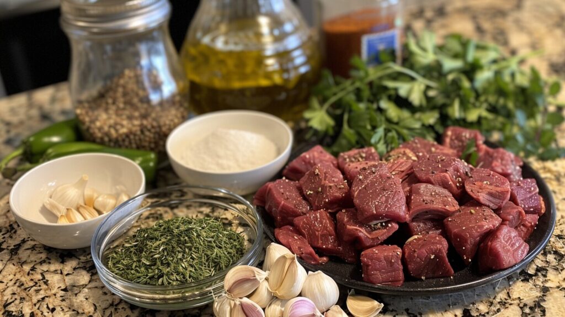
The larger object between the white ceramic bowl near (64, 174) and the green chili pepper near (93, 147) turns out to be the green chili pepper.
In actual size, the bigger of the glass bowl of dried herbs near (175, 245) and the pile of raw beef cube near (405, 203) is the pile of raw beef cube.
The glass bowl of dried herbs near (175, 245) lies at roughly 58.3 cm from the camera.
